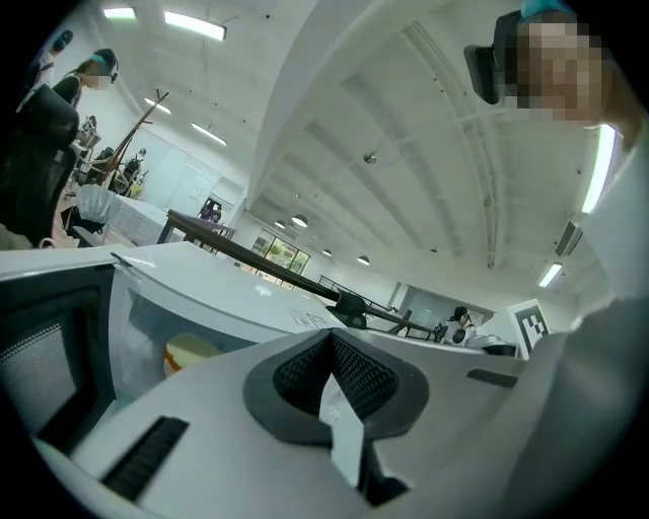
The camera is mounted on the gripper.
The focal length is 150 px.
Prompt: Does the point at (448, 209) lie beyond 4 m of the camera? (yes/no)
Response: No

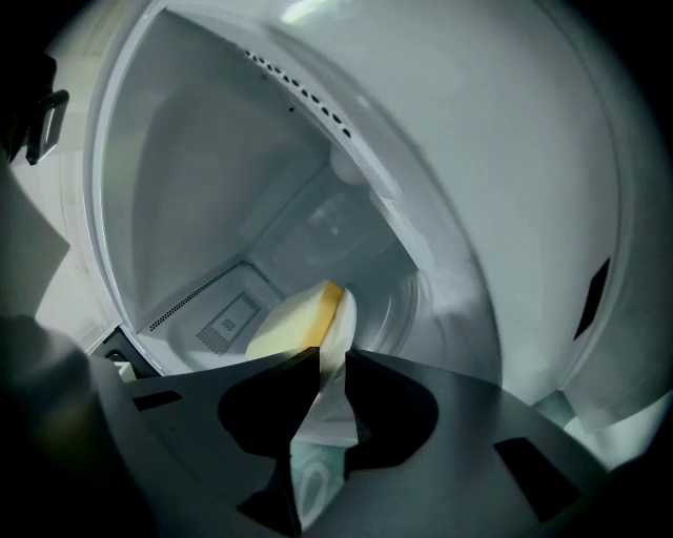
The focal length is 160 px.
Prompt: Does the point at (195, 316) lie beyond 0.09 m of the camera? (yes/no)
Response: Yes

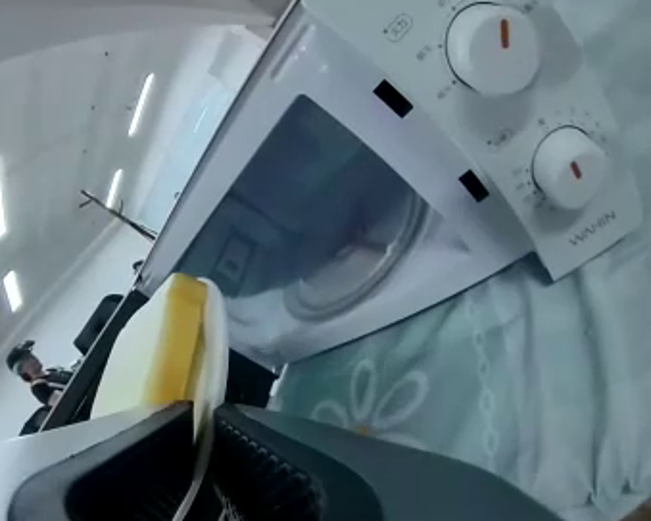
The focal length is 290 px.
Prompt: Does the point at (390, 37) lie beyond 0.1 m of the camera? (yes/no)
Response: Yes

